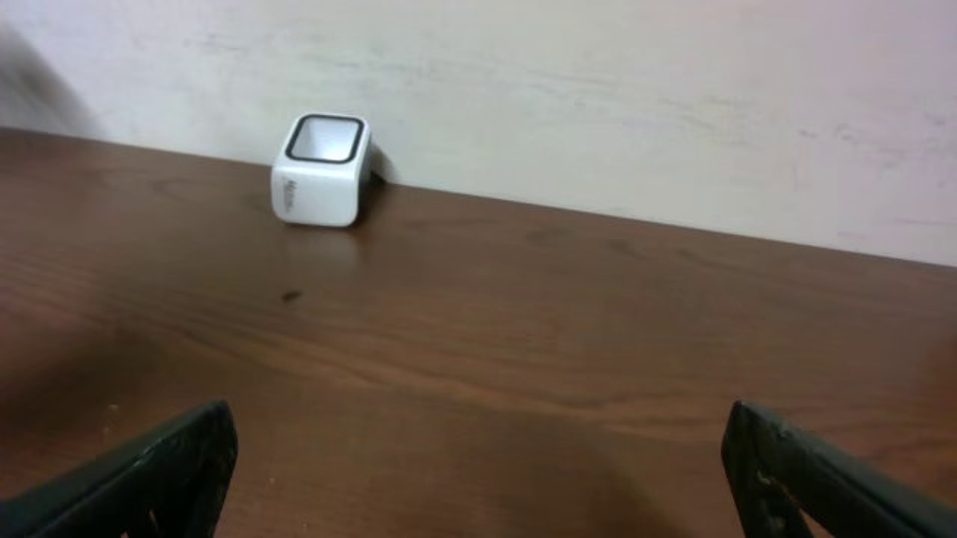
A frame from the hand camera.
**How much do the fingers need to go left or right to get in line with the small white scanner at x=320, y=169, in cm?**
Left: 16 centimeters.

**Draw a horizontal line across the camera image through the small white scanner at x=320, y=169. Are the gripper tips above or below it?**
Below.

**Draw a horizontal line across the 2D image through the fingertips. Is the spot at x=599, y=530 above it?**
No.

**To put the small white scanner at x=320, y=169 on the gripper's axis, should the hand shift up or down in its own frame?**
Down.

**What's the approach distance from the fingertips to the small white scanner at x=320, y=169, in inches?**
16 inches.

